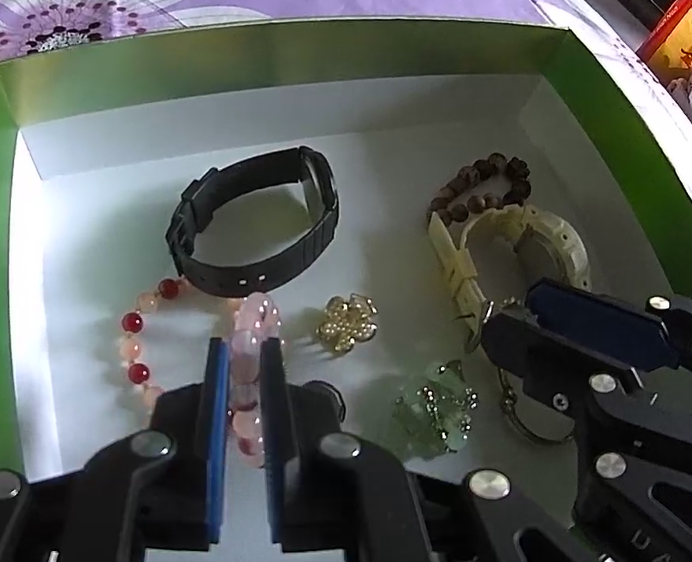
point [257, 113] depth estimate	20.3cm.
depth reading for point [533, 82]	25.1cm.
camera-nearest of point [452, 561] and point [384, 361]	Point [452, 561].
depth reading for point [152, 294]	17.7cm.
